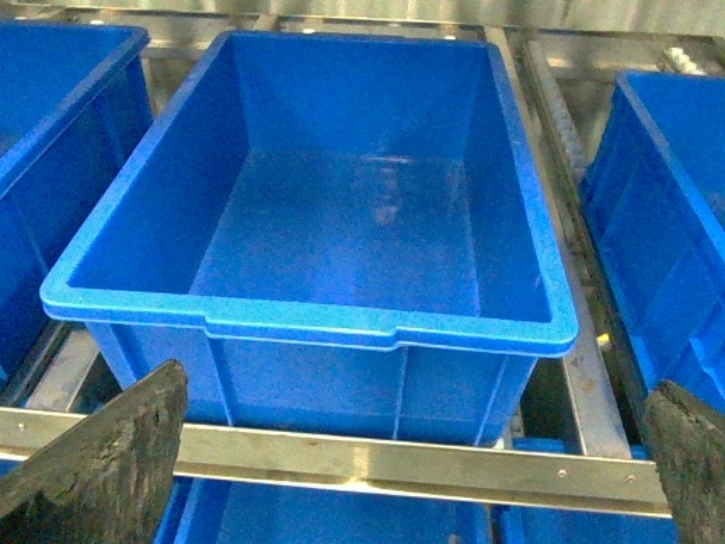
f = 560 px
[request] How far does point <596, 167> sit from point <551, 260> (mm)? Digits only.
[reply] 332
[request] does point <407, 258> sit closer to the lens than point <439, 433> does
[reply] no
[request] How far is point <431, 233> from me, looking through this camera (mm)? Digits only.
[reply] 678
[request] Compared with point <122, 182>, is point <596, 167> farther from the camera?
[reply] yes
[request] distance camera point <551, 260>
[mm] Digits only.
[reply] 390
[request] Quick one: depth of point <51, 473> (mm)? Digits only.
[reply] 69
